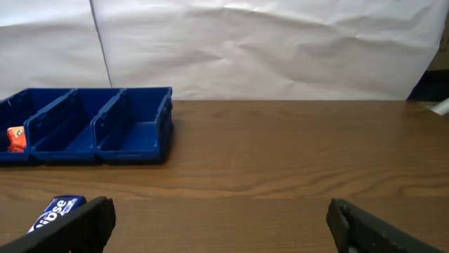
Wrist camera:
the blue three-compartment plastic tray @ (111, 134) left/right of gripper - Left.
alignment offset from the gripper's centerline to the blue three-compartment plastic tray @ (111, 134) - Left 19.7cm and down 12.1cm.
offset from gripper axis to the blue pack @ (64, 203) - Left 19.6cm and down 13.8cm.
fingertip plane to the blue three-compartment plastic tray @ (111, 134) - 26.4cm.
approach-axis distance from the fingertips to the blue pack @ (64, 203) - 12.5cm.
